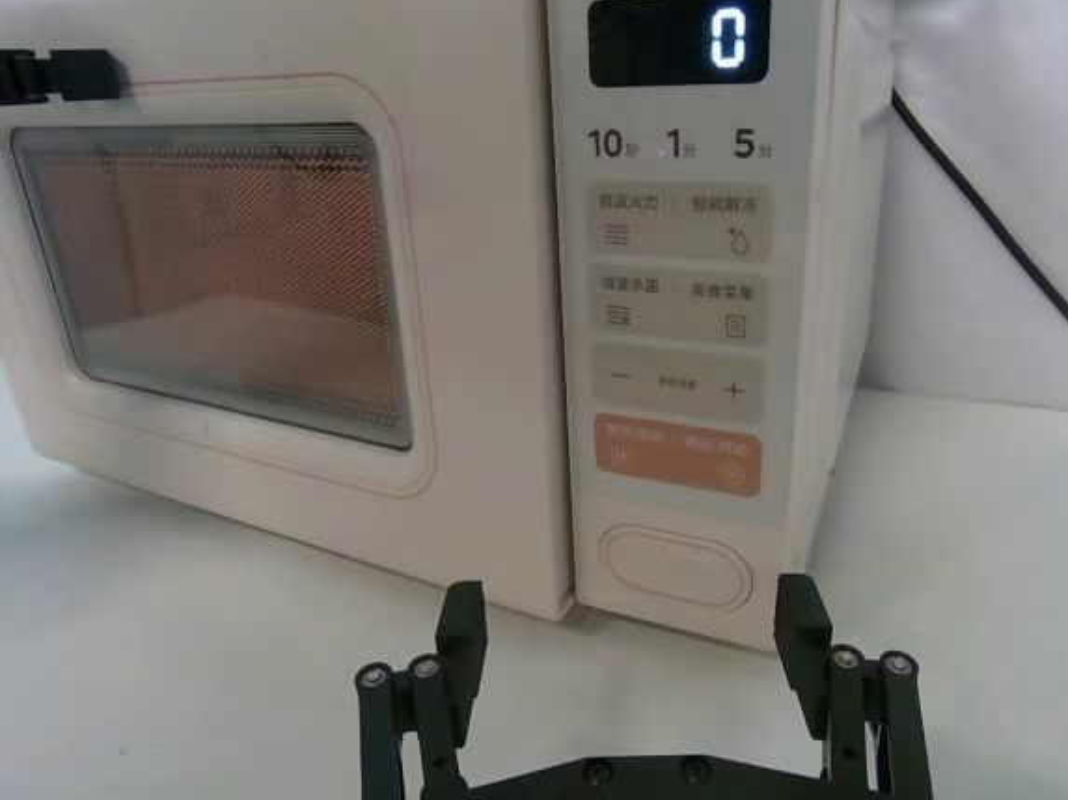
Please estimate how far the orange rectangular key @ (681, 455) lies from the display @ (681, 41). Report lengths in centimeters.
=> approx. 12.9 cm
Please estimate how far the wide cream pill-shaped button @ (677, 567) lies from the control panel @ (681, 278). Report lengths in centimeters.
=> approx. 10.8 cm
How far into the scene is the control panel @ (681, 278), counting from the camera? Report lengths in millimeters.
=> approx. 226 mm
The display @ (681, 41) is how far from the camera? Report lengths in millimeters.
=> approx. 203 mm
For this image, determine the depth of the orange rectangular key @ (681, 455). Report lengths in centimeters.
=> approx. 24.8 cm
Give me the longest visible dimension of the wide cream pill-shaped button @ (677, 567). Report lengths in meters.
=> approx. 0.056 m
